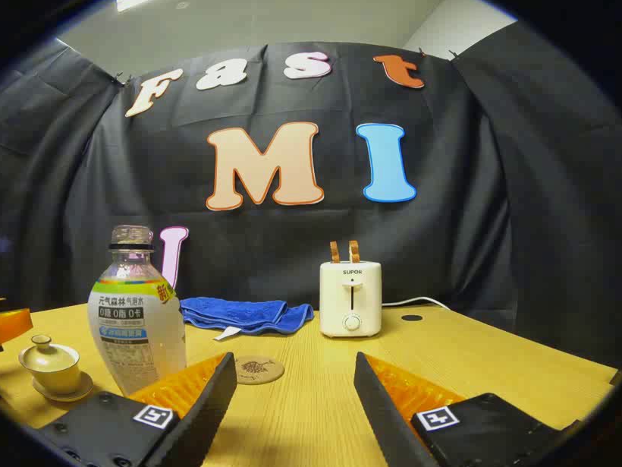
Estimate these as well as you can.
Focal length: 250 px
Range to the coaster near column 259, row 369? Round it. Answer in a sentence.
The distance from the camera to the coaster near column 259, row 369 is 31 cm.
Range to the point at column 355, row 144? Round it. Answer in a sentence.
The distance from the camera to the point at column 355, row 144 is 74 cm.
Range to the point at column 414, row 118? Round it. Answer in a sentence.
The distance from the camera to the point at column 414, row 118 is 73 cm.
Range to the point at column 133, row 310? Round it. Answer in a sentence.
The distance from the camera to the point at column 133, row 310 is 10 cm.
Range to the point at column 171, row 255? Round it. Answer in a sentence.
The distance from the camera to the point at column 171, row 255 is 74 cm.
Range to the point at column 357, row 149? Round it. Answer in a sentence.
The distance from the camera to the point at column 357, row 149 is 74 cm.
